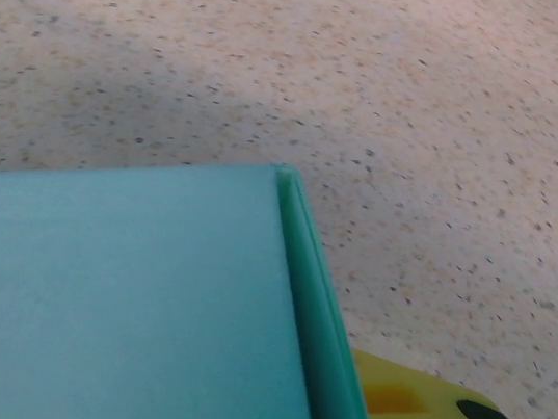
**Compute the depth of the box at (x=112, y=308) in camera coordinates.**
6.2 cm

**Pixel (x=308, y=69) — depth?**
21.3 cm

**At what distance from the camera does pixel (x=139, y=147) appear?**
18.3 cm

